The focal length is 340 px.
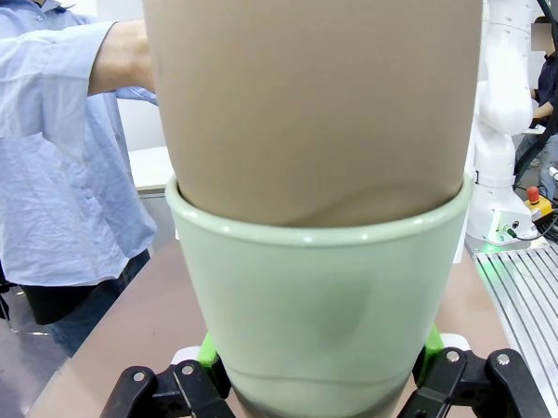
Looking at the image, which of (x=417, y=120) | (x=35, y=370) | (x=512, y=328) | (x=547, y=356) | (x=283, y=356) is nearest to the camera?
(x=417, y=120)

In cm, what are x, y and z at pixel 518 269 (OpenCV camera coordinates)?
(56.5, 14.3, 64.5)

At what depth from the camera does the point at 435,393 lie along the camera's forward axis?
74 millimetres

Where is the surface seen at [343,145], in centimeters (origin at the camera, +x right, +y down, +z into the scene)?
(1.1, -1.1, 5.7)

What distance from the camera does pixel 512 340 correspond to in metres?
0.48

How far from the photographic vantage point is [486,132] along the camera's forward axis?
691 millimetres

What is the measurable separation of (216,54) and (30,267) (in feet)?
2.00

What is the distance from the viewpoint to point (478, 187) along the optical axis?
74.5 cm

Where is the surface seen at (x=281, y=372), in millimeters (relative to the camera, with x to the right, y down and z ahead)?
(1, 43, 82)

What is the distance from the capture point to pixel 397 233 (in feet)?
0.20

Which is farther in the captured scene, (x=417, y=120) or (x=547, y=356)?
(x=547, y=356)

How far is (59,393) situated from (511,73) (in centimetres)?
100.2

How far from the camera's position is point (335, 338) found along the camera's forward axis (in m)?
0.07

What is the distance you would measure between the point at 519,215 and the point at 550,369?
450 millimetres

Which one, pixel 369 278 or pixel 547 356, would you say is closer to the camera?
pixel 369 278

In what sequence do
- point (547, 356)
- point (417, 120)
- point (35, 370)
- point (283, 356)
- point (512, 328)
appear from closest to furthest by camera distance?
point (417, 120) < point (283, 356) < point (547, 356) < point (512, 328) < point (35, 370)

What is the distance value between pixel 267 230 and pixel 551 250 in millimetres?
944

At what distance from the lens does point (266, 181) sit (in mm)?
62

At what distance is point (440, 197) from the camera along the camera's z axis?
66mm

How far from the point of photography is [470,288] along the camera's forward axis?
44.5 centimetres

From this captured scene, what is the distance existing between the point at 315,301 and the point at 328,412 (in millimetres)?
47

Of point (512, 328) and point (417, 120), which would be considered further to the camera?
point (512, 328)

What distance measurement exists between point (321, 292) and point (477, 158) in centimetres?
83.4
